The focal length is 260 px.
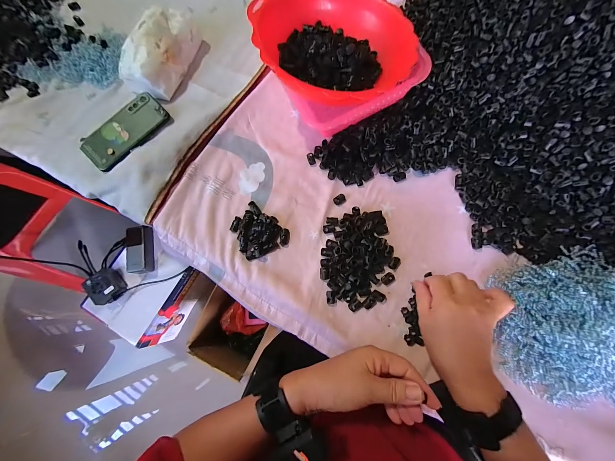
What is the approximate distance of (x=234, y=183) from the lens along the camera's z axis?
463 millimetres

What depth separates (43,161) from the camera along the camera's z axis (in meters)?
0.48

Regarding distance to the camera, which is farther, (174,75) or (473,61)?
(174,75)

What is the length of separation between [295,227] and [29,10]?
2.415 ft

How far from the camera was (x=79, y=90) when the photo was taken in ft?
1.71

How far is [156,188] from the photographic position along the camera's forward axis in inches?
17.73

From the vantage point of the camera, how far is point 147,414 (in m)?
2.02

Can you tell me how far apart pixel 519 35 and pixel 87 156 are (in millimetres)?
763

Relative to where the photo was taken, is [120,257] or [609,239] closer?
[609,239]

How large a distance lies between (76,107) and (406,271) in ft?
2.27

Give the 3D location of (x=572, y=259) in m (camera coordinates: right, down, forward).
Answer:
(0.401, 0.043, 0.393)

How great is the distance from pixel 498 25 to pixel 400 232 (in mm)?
376

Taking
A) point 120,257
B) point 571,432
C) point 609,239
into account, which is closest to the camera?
point 571,432

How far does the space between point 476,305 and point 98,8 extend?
0.93 meters

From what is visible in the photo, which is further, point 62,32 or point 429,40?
point 62,32

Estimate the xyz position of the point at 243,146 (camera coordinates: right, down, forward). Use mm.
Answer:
(-119, -157, 484)

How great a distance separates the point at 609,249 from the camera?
0.39 m

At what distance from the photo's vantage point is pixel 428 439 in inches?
16.00

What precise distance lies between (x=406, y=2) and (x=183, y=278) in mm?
874

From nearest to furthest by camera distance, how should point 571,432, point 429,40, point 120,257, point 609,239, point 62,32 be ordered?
point 571,432, point 609,239, point 429,40, point 62,32, point 120,257

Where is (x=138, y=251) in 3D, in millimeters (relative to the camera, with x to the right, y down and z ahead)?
(-473, 59, 726)

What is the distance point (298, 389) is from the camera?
29.0 centimetres

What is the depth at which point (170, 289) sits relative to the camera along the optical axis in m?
0.74
